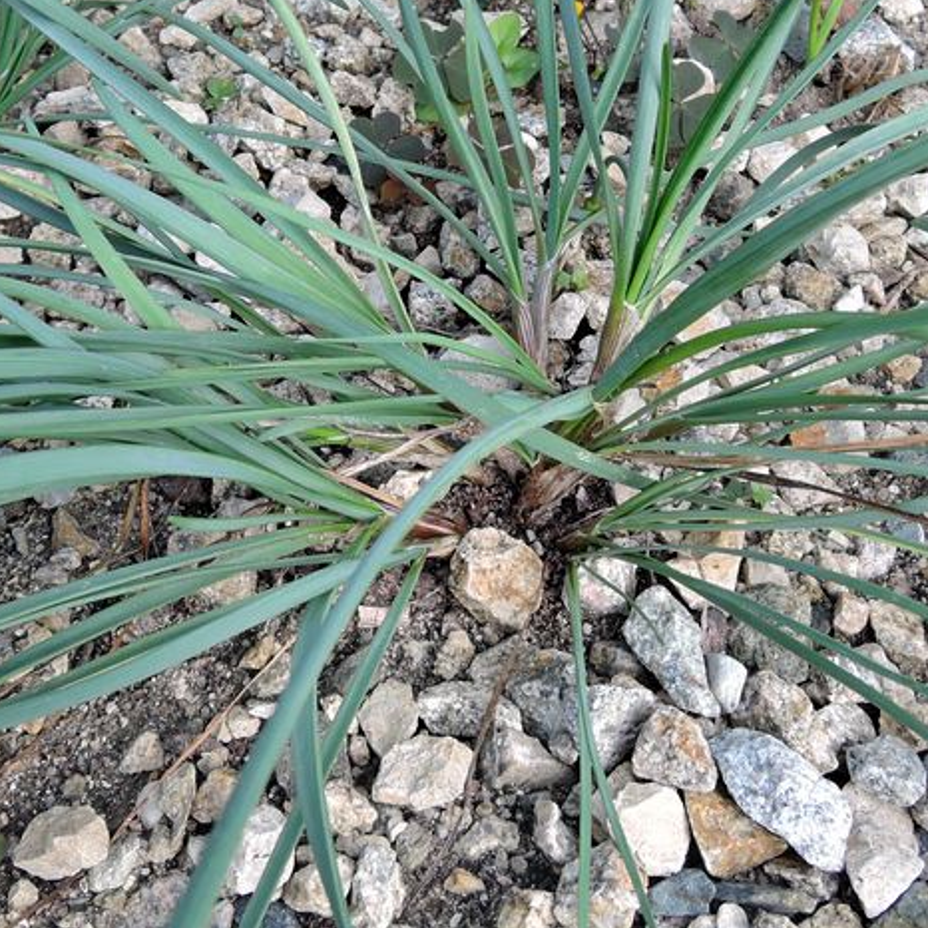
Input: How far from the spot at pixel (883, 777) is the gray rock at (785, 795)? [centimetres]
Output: 2.5
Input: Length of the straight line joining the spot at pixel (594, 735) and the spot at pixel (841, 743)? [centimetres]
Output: 6.0
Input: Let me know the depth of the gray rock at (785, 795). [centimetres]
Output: 44.0
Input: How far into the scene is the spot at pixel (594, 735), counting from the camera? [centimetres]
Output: 45.5
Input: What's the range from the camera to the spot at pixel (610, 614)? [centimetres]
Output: 47.7
